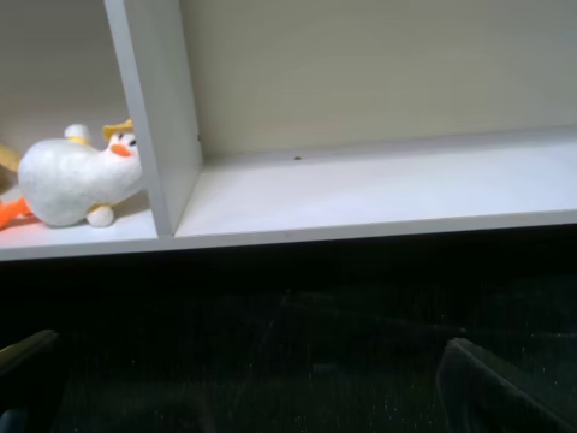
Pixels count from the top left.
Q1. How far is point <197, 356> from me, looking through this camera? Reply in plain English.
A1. It's about 317 mm away.

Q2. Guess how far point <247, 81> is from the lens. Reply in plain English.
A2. That's 445 mm.

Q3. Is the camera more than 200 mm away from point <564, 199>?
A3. yes

